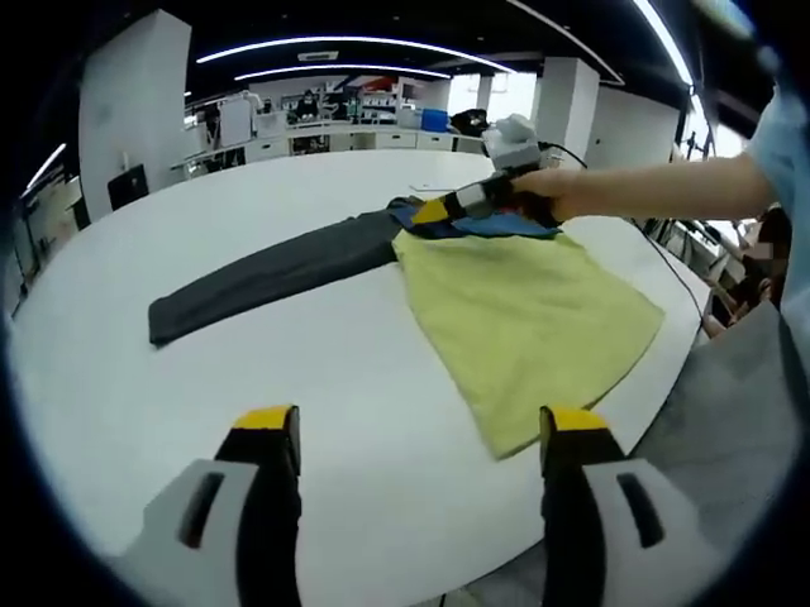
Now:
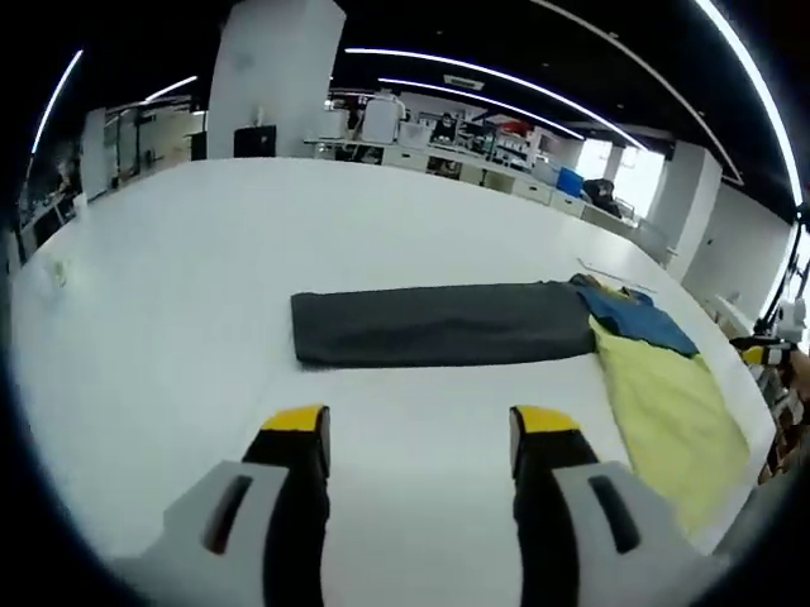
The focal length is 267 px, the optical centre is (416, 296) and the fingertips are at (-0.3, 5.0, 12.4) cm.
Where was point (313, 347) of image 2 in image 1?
[162, 331]
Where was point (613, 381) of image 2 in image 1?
[408, 280]
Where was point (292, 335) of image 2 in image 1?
[149, 329]
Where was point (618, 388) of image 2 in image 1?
[414, 286]
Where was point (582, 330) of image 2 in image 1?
[381, 245]
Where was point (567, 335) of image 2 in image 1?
[358, 255]
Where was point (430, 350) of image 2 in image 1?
[241, 301]
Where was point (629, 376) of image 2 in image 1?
[434, 271]
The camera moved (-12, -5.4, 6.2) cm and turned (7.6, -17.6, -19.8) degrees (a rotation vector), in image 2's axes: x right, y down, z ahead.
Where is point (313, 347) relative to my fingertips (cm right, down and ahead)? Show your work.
Same point in image 1: (162, 331)
Lens distortion: too large to triangulate
Depth ≈ 19.0 cm
Right of the camera ≈ -7.8 cm
Down from the camera ≈ 3.9 cm
Offset = (right, down, depth) - fingertips = (-7.8, 3.9, 19.0) - (-0.3, 5.0, 12.4) = (-7.5, -1.1, 6.6) cm
Between the fingers? no
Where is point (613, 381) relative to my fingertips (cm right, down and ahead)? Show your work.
Same point in image 1: (408, 280)
Lens distortion: too large to triangulate
Depth ≈ 20.7 cm
Right of the camera ≈ 20.0 cm
Down from the camera ≈ 8.6 cm
Offset = (right, down, depth) - fingertips = (20.0, 8.6, 20.7) - (-0.3, 5.0, 12.4) = (20.3, 3.6, 8.3) cm
Between the fingers? no
